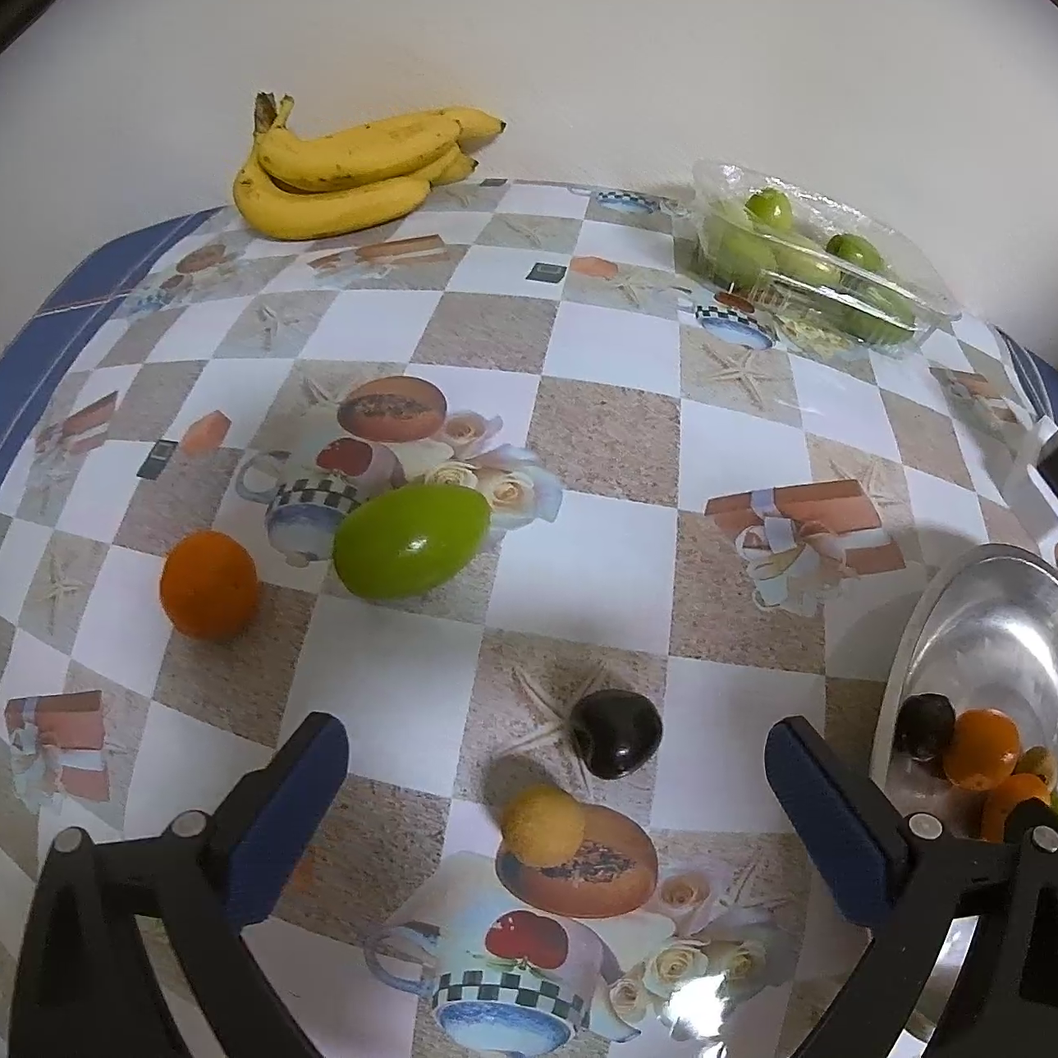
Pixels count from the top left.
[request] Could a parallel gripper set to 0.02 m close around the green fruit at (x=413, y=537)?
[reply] No.
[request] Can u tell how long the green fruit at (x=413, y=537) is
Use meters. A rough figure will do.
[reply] Roughly 0.06 m at its longest.
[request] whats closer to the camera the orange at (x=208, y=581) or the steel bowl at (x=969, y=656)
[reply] The orange is nearer.
